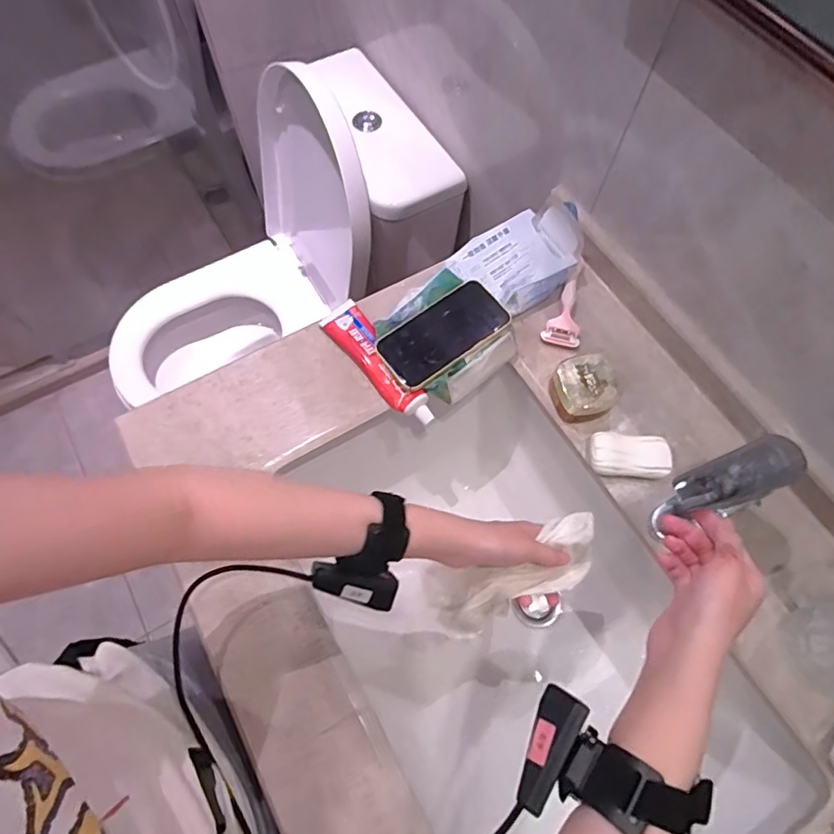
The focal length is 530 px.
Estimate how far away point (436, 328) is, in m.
0.589
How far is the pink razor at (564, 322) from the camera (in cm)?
63.3
